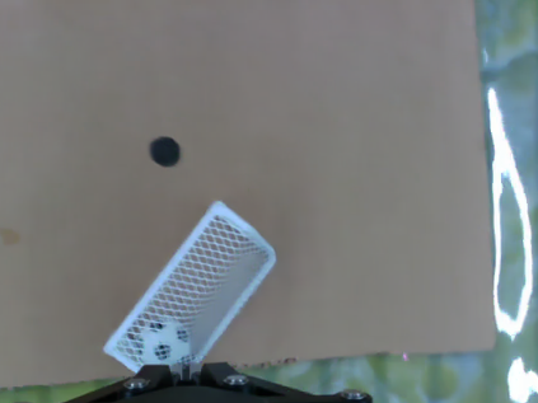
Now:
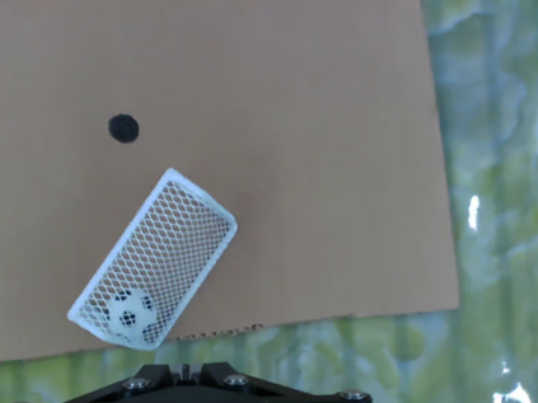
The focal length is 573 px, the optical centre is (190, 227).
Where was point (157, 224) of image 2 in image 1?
[201, 259]
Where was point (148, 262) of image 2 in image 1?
[188, 296]
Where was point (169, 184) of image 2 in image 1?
[216, 219]
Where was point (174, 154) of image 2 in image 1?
[216, 181]
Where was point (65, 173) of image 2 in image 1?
[101, 195]
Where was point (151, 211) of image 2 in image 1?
[197, 245]
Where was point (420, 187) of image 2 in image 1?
[463, 226]
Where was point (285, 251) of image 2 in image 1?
[323, 285]
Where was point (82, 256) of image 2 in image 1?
[115, 281]
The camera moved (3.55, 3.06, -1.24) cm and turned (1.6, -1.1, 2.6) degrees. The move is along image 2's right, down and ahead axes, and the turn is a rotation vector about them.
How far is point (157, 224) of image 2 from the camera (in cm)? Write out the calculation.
Match in image 1: (201, 259)
Lens distortion: small
Corrected for the turn = (201, 259) rotated by (-1.6, 1.1, -2.6) degrees = (214, 274)
Parallax in x = 214 - 157 = 57 px
Pixels from centre = 214 - 190 = 24 px
Depth = (focal length * move right - pixels from centre * move ahead) / parallax = (573 * 3.55 - 24 * (-1.24)) / 57 = (2034.15 - (-29.76)) / 57 = 2063.91 / 57 = 36.2 cm
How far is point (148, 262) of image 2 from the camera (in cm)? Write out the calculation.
Match in image 1: (188, 296)
Lens distortion: small
Corrected for the turn = (188, 296) rotated by (-1.6, 1.1, -2.6) degrees = (203, 312)
Parallax in x = 203 - 148 = 55 px
Pixels from centre = 203 - 190 = 13 px
Depth = (focal length * move right - pixels from centre * move ahead) / parallax = (573 * 3.55 - 13 * (-1.24)) / 55 = (2034.15 - (-16.12)) / 55 = 2050.27 / 55 = 37.3 cm
